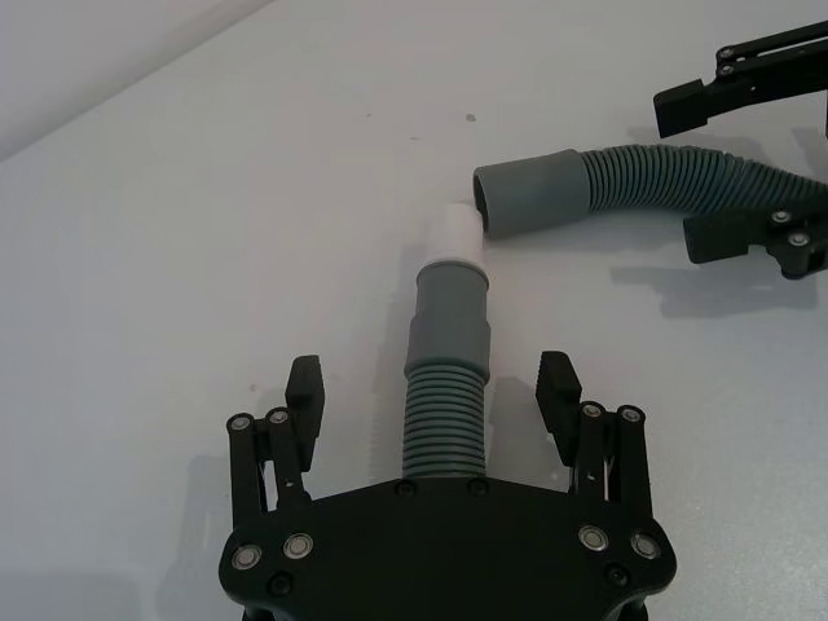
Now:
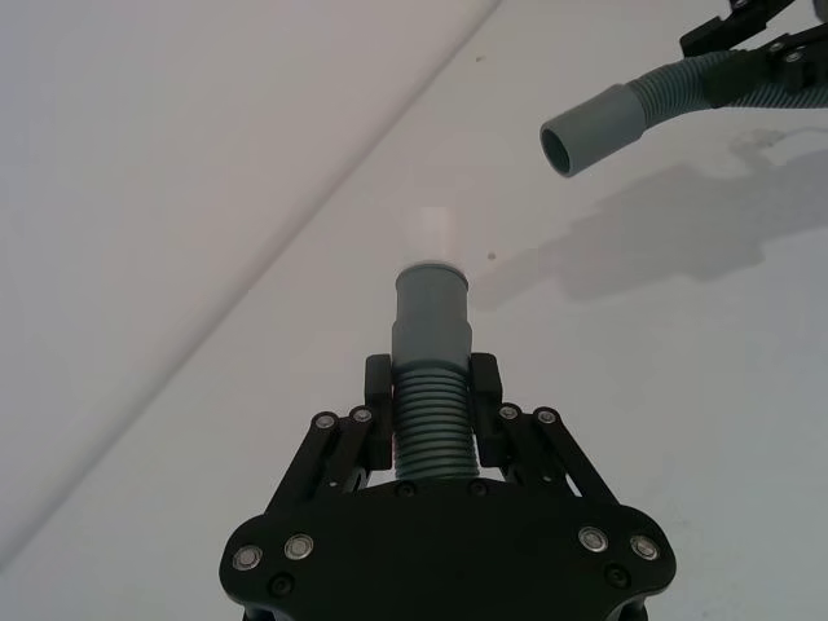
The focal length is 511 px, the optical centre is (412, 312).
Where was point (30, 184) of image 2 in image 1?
out of view
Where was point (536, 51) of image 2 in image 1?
out of view
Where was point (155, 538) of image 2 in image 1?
out of view
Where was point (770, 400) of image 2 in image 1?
[787, 380]
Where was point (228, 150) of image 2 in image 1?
out of view
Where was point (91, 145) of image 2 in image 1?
out of view
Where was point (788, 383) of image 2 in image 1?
[811, 365]
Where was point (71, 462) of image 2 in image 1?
out of view
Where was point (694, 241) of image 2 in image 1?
hidden
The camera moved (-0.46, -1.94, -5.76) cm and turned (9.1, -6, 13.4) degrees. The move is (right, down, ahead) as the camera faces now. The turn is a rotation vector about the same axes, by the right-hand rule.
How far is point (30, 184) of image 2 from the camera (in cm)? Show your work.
Match in image 1: out of view, so can't triangulate
Depth ≈ 24.3 cm
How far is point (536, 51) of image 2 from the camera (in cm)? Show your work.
Match in image 1: out of view, so can't triangulate
Depth ≈ 43.6 cm
